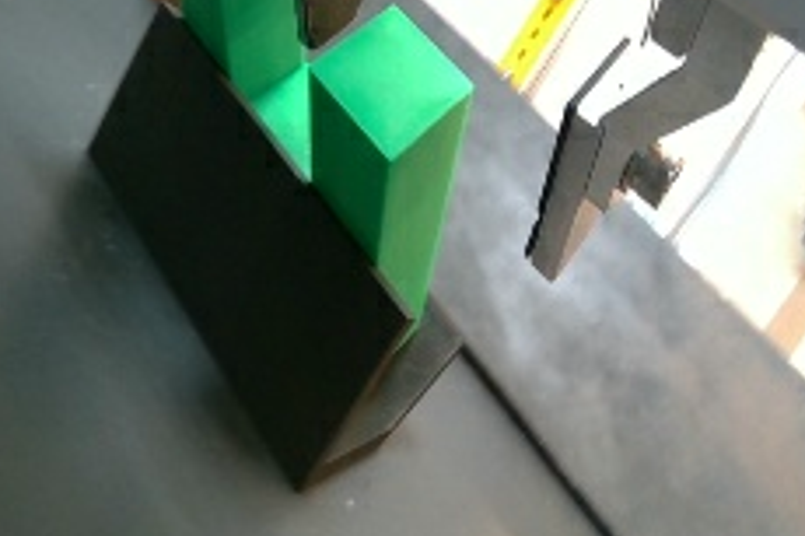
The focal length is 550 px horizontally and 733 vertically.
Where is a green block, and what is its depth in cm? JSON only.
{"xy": [390, 106], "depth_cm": 13.3}
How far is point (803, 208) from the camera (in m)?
3.603
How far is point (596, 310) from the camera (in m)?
0.400
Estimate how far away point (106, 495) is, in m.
0.107
